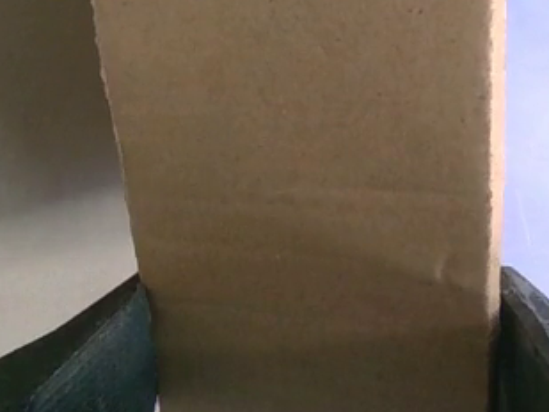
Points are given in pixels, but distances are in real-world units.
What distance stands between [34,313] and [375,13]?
7.63 inches

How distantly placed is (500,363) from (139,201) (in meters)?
0.06

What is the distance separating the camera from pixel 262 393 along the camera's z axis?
13.0 centimetres

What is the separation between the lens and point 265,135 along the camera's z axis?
4.47 inches

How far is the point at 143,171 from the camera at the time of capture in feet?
0.40

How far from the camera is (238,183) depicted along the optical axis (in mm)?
117

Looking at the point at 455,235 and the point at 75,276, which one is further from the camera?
the point at 75,276

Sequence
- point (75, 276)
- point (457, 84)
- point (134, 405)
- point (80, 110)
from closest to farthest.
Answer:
point (457, 84), point (134, 405), point (80, 110), point (75, 276)

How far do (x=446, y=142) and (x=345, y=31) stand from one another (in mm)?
21

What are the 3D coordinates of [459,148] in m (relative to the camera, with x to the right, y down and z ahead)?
(0.026, -0.008, 0.106)

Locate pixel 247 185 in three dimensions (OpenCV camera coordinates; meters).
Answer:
(-0.004, -0.003, 0.117)

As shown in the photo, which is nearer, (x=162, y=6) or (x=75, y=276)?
(x=162, y=6)

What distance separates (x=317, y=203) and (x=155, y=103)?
2.8 cm

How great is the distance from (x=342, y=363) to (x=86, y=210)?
0.533ft

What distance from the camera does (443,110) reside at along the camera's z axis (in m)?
0.10

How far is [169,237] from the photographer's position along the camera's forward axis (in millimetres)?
124

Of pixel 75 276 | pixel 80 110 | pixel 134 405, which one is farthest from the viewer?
pixel 75 276

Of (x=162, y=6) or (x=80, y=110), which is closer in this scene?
(x=162, y=6)

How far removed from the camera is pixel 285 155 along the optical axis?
4.48 inches

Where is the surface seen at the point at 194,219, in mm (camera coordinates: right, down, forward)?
(-12, 2, 122)

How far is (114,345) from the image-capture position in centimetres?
11.5

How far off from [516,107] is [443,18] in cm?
70.1

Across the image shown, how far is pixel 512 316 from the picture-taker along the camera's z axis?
4.57 inches
